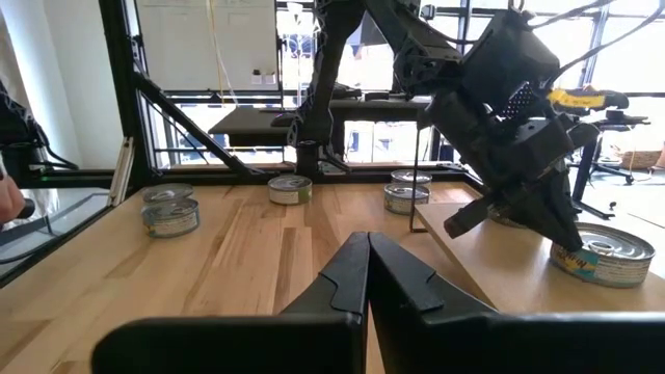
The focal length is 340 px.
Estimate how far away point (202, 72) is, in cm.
345.0
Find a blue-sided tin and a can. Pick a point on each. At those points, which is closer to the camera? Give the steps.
Blue-sided tin: pixel (169, 216), depth ≈ 51.8 cm
Can: pixel (289, 187), depth ≈ 65.1 cm
Compare the depths: 51.8 < 65.1
Closer to the camera: blue-sided tin
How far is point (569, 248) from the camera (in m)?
0.339
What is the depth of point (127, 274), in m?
0.419
